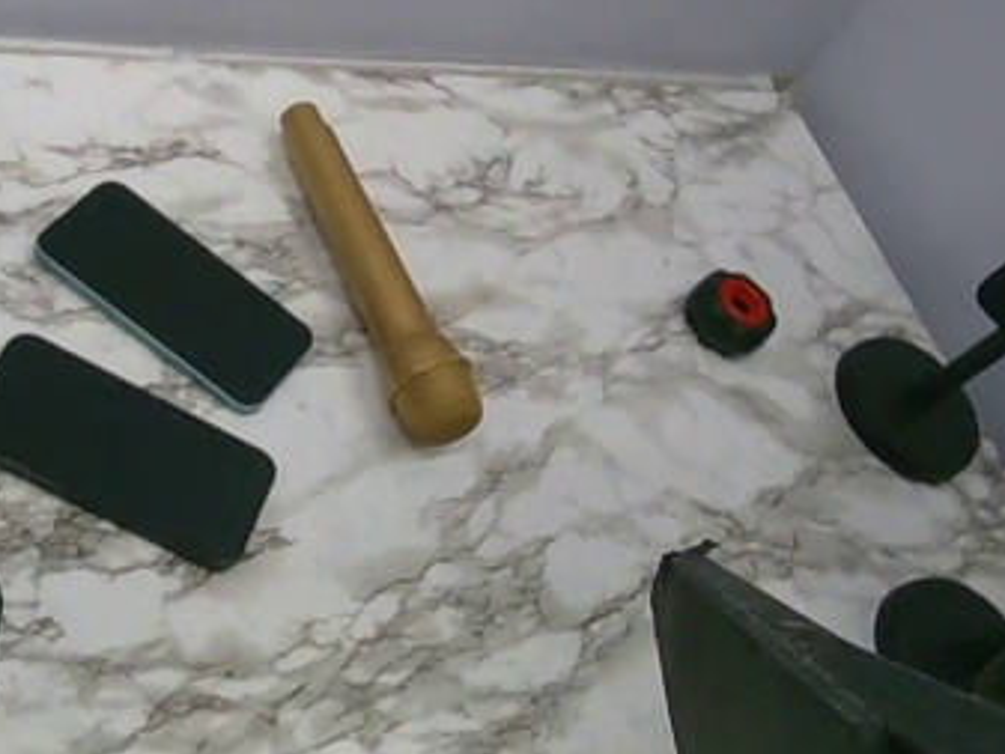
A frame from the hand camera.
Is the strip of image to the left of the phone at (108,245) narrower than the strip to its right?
yes
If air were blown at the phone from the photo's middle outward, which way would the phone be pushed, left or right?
left
